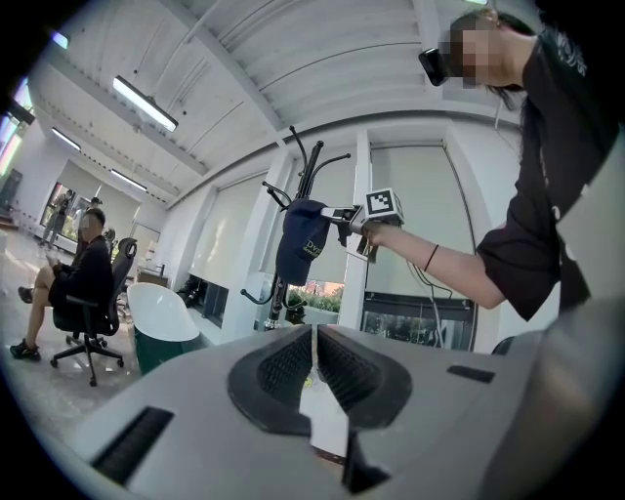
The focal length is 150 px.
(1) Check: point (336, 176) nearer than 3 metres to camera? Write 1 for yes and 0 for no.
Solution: 1
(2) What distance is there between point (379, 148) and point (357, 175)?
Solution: roughly 0.65 metres
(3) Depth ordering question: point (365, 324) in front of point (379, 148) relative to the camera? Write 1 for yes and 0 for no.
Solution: 1
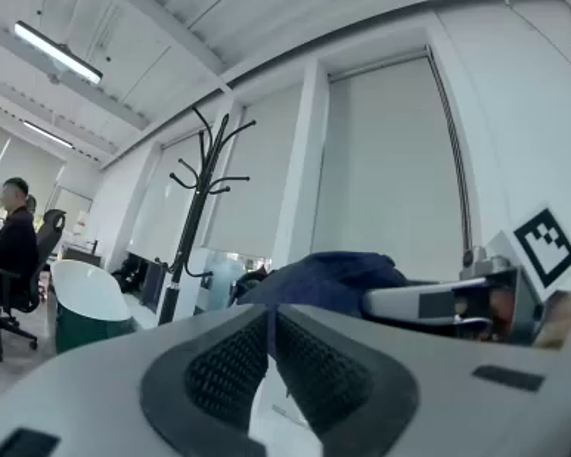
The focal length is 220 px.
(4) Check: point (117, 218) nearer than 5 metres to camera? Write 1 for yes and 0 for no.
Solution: 1
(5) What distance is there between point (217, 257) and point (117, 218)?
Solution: roughly 2.07 metres
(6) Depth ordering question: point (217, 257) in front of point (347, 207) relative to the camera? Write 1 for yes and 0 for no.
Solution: 0
